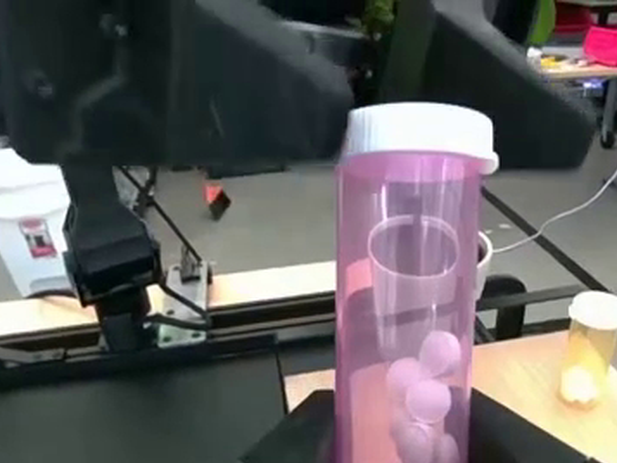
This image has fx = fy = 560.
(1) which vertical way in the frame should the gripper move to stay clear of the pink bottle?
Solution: down
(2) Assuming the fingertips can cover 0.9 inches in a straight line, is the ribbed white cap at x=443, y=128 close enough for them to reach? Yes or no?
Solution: No.
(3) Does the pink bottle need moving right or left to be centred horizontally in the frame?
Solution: left
